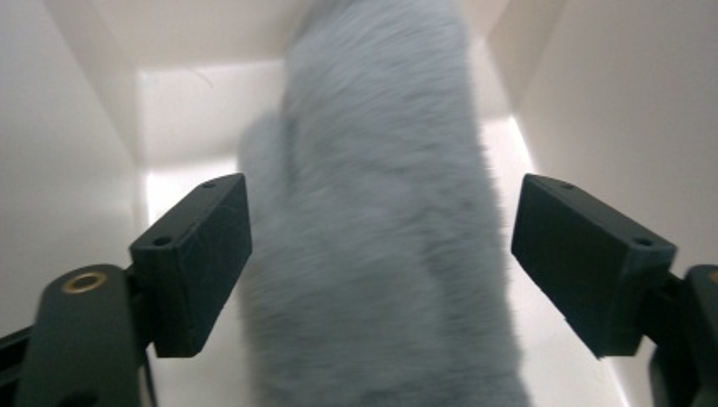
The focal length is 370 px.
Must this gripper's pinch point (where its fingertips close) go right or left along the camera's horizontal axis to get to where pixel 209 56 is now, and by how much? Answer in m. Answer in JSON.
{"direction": "left", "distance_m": 0.093}

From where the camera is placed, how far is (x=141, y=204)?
0.18 m

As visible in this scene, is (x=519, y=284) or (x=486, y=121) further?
(x=486, y=121)

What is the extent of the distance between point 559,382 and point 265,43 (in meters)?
0.23

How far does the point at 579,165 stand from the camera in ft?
0.71

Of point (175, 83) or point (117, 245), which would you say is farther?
point (175, 83)

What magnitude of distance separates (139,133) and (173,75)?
0.125ft

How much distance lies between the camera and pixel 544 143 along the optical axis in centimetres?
22.5

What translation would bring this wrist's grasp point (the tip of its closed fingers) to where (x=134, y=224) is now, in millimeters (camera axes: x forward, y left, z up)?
(61, 116, -8)

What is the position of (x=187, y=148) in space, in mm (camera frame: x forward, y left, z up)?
(189, 89, 29)

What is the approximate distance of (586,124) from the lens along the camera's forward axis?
20.8 centimetres

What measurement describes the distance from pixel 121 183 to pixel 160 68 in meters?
0.07

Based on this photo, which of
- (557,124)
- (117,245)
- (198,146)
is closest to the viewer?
(117,245)

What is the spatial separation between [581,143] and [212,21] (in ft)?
0.71

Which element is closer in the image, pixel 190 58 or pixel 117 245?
pixel 117 245

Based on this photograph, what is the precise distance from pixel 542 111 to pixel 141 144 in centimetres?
22.9

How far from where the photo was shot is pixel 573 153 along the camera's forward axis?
0.22m

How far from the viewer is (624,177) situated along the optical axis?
0.645 ft

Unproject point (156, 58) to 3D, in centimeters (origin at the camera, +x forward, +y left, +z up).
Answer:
(19.7, 10.9, 7.8)

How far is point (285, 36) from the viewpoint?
0.21 meters

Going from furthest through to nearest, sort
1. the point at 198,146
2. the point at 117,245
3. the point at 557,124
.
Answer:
1. the point at 557,124
2. the point at 198,146
3. the point at 117,245

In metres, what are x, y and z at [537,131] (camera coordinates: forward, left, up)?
(0.227, -0.111, 0.045)

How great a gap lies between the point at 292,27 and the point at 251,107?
0.162 feet

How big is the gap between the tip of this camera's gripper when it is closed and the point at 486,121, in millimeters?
143

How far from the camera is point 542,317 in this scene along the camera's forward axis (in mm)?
187

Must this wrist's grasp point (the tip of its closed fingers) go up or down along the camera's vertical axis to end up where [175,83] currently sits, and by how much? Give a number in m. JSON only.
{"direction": "up", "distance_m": 0.067}

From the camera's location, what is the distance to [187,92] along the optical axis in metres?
0.20
